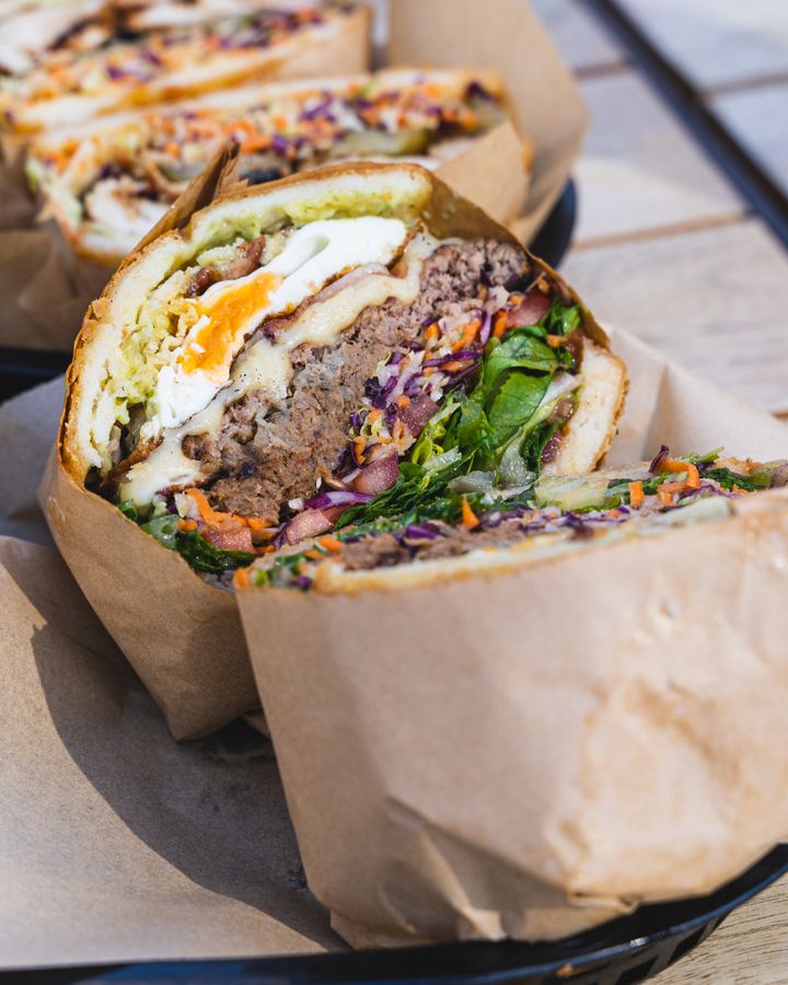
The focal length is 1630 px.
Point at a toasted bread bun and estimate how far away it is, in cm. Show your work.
Pixel: (145, 169)
Opposite edges: (35, 186), (499, 85)
Span in pixels = √((499 − 35)² + (186 − 85)²) = 475 px
True span ≈ 14.1 cm
Depth = focal length × true span / span in pixels = 1630 × 14.1 / 475 = 48.4 cm
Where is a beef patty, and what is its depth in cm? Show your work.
Pixel: (335, 387)
Opposite edges: (210, 499), (506, 243)
Span in pixels = √((506 − 210)² + (499 − 243)²) = 391 px
True span ≈ 8.2 cm
Depth = focal length × true span / span in pixels = 1630 × 8.2 / 391 = 34.2 cm
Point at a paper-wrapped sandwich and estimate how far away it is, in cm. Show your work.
Pixel: (306, 400)
Opposite edges: (61, 548), (534, 259)
Span in pixels = √((534 − 61)² + (548 − 259)²) = 554 px
True span ≈ 11.6 cm
Depth = focal length × true span / span in pixels = 1630 × 11.6 / 554 = 34.1 cm
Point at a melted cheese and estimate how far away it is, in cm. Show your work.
Pixel: (270, 371)
Opposite edges: (119, 496), (430, 238)
Span in pixels = √((430 − 119)² + (496 − 238)²) = 404 px
True span ≈ 8.4 cm
Depth = focal length × true span / span in pixels = 1630 × 8.4 / 404 = 33.9 cm
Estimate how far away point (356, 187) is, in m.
0.347
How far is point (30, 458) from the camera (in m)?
0.380
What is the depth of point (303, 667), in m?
0.276
